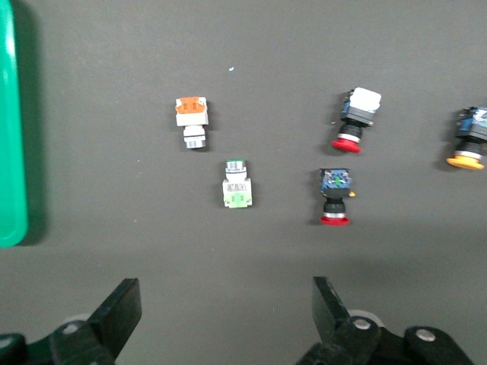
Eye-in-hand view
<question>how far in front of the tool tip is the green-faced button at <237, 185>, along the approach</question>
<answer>Around 22.4 cm.</answer>
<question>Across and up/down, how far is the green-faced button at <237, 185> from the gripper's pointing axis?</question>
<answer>Left 0.1 cm, then up 4.4 cm.</answer>
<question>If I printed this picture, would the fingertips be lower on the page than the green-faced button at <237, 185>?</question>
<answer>Yes.</answer>
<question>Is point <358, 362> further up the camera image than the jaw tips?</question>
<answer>No.</answer>
